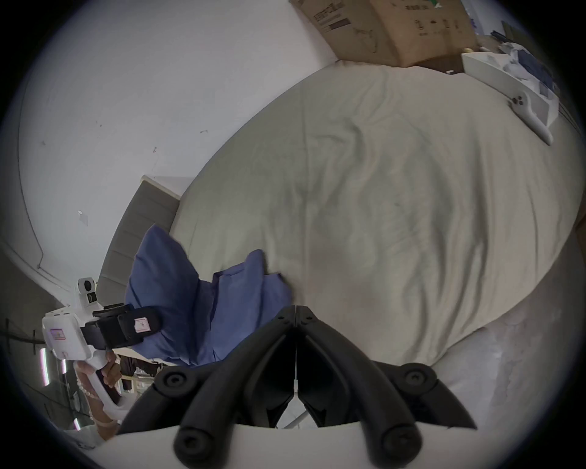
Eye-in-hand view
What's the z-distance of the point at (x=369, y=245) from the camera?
19.9 cm
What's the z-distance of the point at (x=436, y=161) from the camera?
17.6 cm
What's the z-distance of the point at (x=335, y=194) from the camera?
26.2 cm
